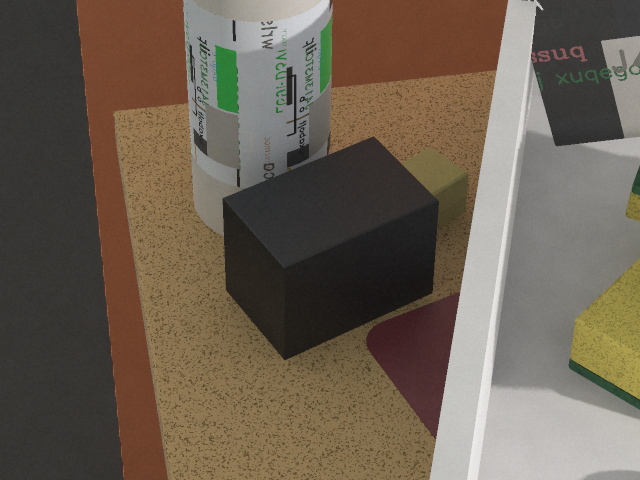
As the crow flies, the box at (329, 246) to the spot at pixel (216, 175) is one hundred three millimetres.
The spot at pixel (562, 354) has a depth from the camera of nine hundred sixty-one millimetres.
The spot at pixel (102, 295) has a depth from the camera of one thousand eight hundred eighty-six millimetres.
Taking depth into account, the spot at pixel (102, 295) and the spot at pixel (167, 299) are nine hundred five millimetres apart.
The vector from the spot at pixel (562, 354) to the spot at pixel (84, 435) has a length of eight hundred seventy-two millimetres.
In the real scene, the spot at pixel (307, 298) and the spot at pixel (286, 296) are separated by fifteen millimetres, point to point.
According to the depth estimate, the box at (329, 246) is nine hundred twenty-four millimetres from the camera.
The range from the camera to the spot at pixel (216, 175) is nine hundred ninety-nine millimetres.
